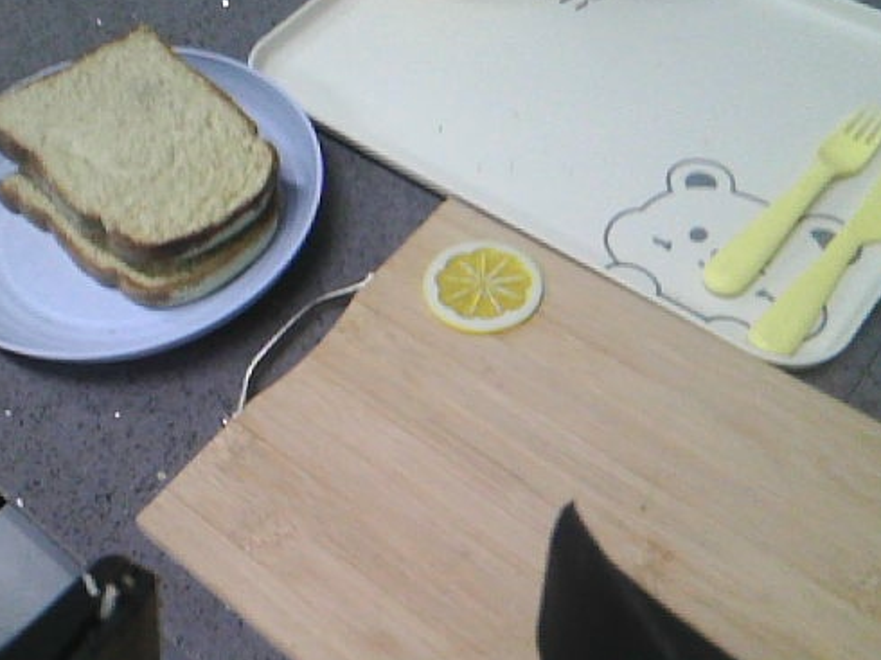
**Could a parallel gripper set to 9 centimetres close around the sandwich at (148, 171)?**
No

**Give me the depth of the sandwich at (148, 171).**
Approx. 45.0 centimetres

